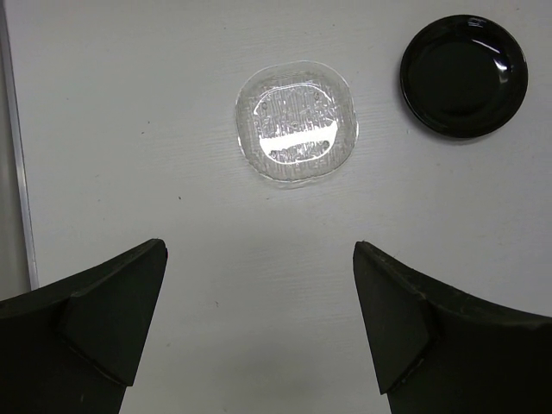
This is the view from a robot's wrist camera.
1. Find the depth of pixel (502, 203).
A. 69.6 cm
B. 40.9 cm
B
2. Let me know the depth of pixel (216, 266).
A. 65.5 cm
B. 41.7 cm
B
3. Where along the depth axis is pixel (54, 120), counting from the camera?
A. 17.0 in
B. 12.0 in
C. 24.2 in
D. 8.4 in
A
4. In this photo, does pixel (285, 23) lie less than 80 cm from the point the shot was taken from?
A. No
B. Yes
B
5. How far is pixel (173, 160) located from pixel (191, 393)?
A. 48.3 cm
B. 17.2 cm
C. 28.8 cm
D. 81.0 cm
C
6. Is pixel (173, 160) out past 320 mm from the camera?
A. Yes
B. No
A
